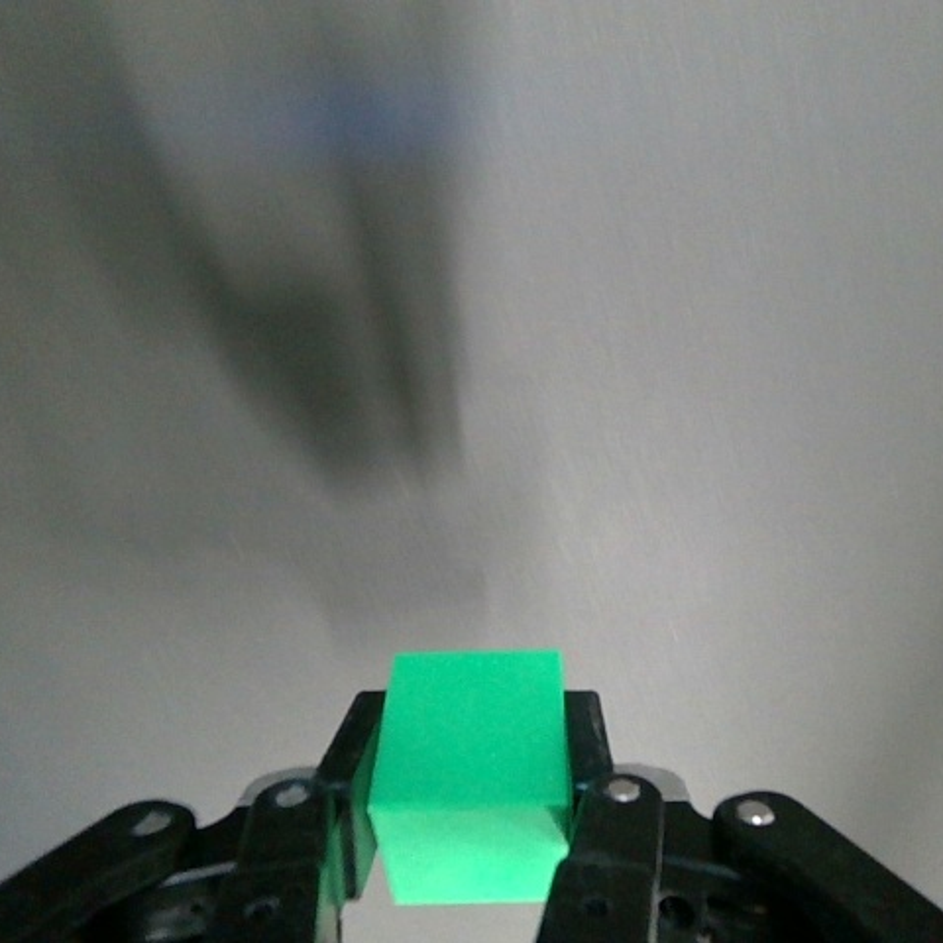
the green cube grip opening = 1.3 in
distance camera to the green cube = 5.2 in
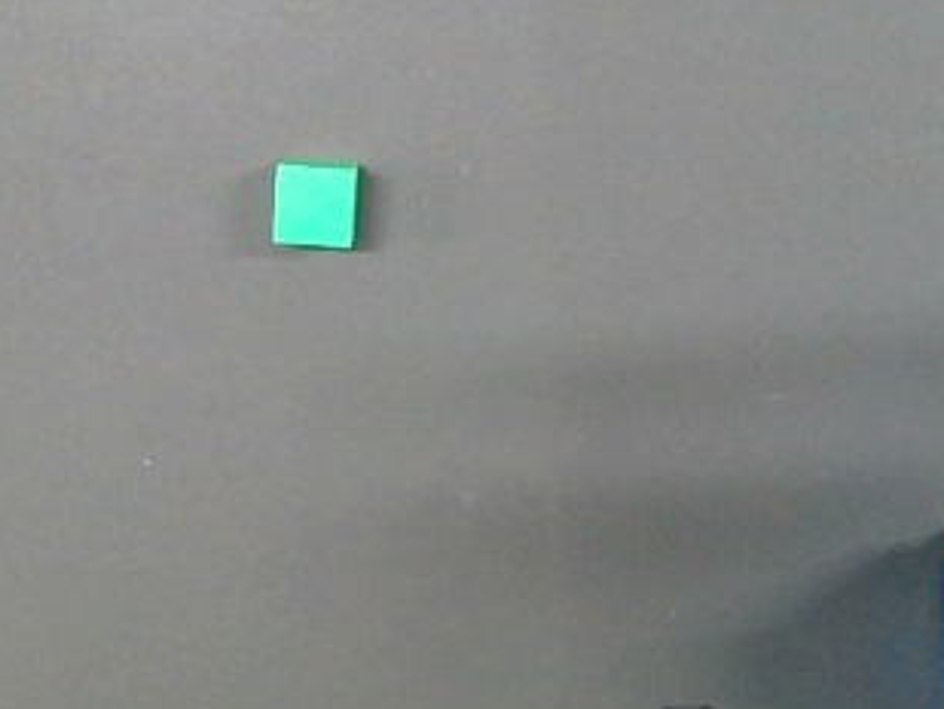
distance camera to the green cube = 20.8 in
